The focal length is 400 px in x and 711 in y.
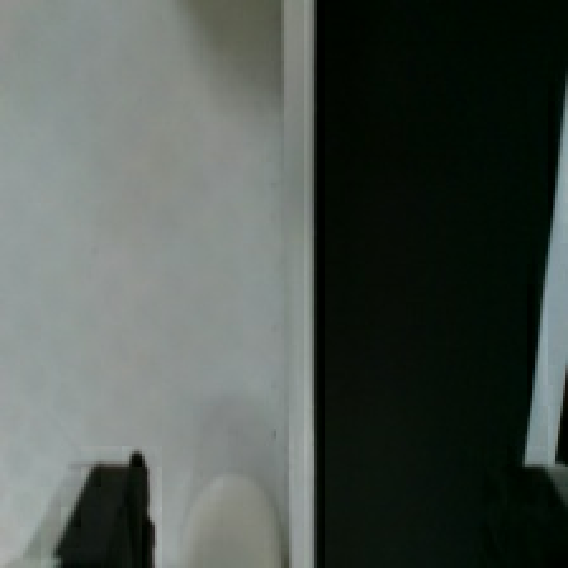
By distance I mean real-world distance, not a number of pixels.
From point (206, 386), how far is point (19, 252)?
5.7cm

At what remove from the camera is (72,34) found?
0.11m

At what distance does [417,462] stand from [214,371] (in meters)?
0.07

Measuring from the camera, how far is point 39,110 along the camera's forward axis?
0.11 m

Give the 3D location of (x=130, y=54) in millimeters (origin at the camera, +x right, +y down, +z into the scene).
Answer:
(-42, -34, 107)

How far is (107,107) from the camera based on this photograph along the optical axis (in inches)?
4.30

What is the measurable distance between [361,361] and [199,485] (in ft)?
0.19

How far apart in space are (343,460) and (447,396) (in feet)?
0.12

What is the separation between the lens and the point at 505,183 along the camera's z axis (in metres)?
0.12

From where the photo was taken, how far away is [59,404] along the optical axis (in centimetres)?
12.3

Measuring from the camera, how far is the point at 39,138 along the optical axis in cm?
11.0

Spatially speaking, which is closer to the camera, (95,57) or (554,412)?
(95,57)

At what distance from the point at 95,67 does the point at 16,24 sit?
0.068 ft

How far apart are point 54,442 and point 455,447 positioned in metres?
0.13

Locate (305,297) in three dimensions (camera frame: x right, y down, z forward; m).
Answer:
(0.004, 0.002, 0.096)

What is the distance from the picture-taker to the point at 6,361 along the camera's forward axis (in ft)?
0.39

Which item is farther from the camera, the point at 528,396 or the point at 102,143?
the point at 528,396

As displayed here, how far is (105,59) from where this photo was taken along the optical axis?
10.7 cm

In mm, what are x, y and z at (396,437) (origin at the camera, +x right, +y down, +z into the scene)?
(36, 29, 132)

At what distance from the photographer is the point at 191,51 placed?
0.11 metres

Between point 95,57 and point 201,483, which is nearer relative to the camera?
point 95,57
